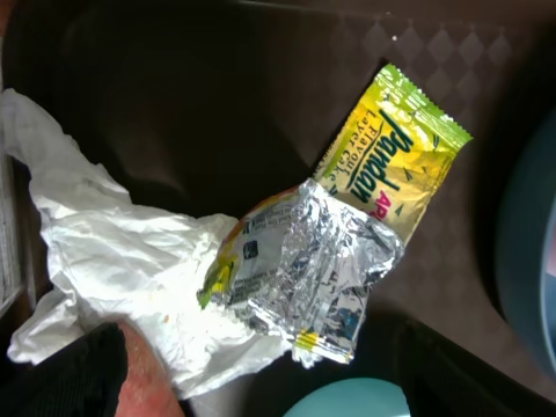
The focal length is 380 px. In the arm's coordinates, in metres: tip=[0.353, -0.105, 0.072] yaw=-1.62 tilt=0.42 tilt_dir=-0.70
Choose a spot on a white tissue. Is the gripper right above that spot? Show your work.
White tissue: pixel (132, 253)
Where the gripper would land: (236, 308)
Offset right in the picture ≈ -0.033 m
Offset up in the picture ≈ 0.009 m
Picture right, in the arm's axes = (cos(yaw), sin(yaw)) = (cos(-1.62), sin(-1.62)) = (-0.049, -0.999)
Picture up, in the arm's axes = (-sin(yaw), cos(yaw)) = (0.999, -0.049)
Move = offset right × picture right + offset up × picture up = -0.033 × (-0.049, -0.999) + 0.009 × (0.999, -0.049) = (0.011, 0.033) m
Goal = tip + move = (0.353, -0.105) + (0.011, 0.033) = (0.364, -0.072) m
Length of the move = √(0.011² + 0.033²) = 0.035 m
Lined up (within 0.02 m)? 0.035 ≥ 0.02, so no
